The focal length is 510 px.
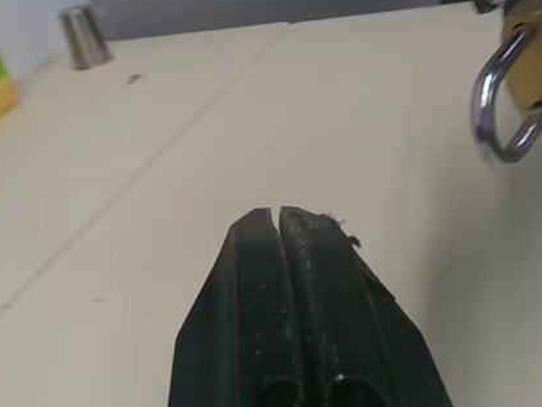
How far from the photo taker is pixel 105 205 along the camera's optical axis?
0.351 metres

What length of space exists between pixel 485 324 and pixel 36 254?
26.4 cm

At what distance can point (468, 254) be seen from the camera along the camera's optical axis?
24.3 centimetres

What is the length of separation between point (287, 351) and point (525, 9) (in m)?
0.087

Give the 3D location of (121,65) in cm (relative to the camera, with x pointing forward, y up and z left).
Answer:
(63.1, 17.6, 19.1)

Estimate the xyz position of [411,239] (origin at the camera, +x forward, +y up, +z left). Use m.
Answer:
(0.260, -0.018, -0.069)

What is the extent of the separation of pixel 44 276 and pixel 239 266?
0.273 m

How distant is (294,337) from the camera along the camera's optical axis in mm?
63

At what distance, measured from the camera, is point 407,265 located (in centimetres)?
24.7

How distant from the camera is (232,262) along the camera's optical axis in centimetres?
7.4

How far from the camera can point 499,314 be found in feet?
0.697

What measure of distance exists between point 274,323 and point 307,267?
1.1 centimetres

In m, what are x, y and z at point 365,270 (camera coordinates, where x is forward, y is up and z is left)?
(0.073, -0.009, -0.013)

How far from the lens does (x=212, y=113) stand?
0.433 m

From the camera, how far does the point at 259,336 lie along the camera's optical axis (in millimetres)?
62

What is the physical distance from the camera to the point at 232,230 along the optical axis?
0.084 meters
